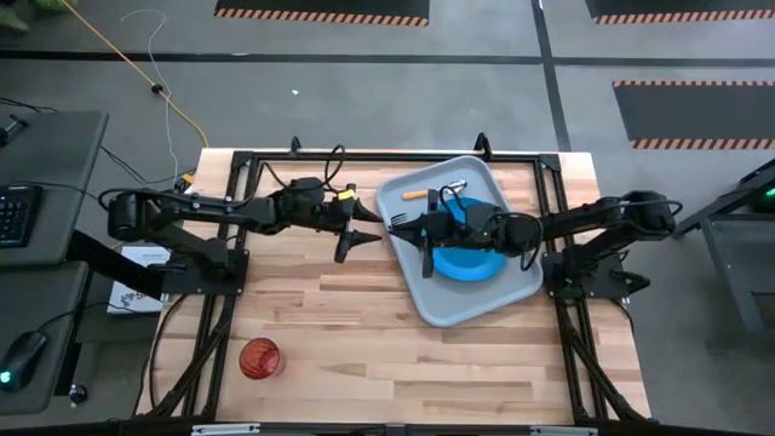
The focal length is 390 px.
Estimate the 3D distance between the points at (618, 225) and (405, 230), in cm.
39.6
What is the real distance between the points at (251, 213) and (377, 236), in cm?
27.2
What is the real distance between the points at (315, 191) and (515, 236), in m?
0.406
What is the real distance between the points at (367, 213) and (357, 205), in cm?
3.3
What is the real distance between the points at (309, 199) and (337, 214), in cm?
7.0
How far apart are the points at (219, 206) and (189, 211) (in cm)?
5.7
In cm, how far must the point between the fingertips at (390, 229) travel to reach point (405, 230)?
3.1
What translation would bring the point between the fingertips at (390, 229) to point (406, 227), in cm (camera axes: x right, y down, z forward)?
3.3, -0.5, -1.2
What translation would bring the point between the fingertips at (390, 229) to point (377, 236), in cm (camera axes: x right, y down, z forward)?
-3.0, 1.8, 5.3
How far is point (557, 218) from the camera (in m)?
0.730
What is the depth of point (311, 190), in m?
0.766
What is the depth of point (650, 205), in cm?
68.2
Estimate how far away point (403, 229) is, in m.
0.811
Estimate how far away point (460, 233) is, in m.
0.777
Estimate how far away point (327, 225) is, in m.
0.840
